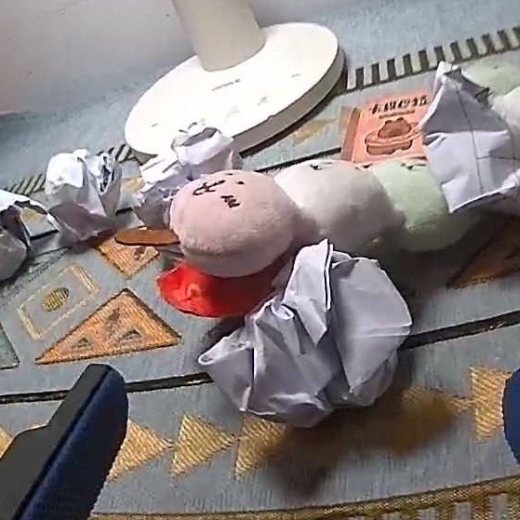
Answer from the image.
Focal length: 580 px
From this photo, how wide is the large paper ball? (Unit: inches) Tell me briefly.
Around 2.1 in, I'd say.
The folded paper and the orange booklet: which is further from the camera? Tell me briefly.
It's the orange booklet.
The orange booklet @ (392, 123) from the pastel plush caterpillar @ (396, 193), distance? (Unit: inches) Tell me briefly.
Around 2.7 in.
Which is the far one, the pastel plush caterpillar or the large paper ball? Tell me briefly.
the pastel plush caterpillar
